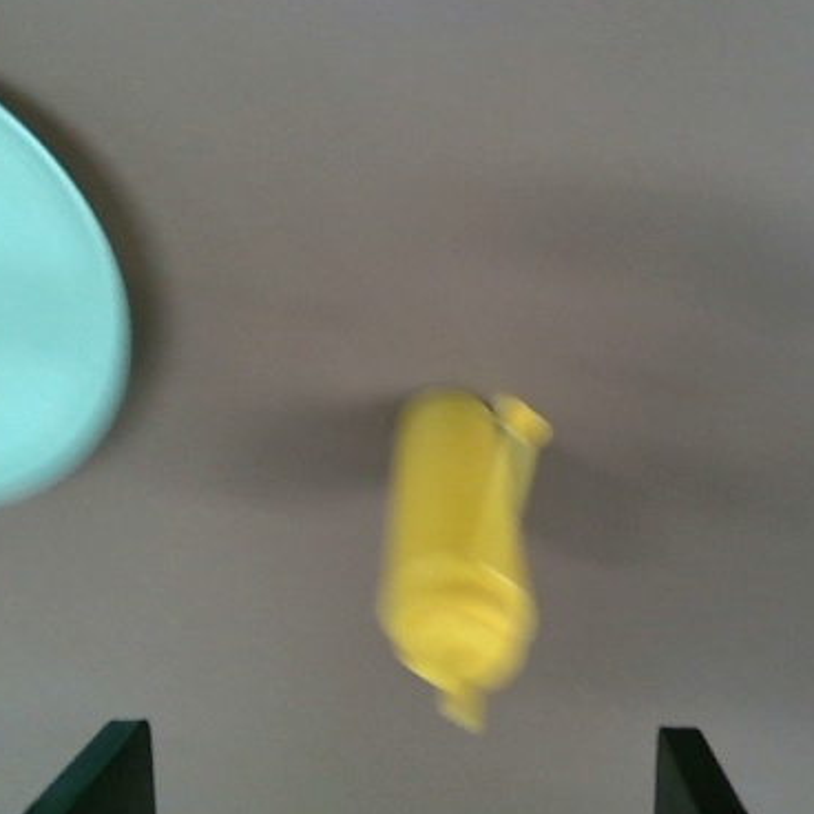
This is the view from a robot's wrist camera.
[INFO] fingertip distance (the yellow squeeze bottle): 11 cm.
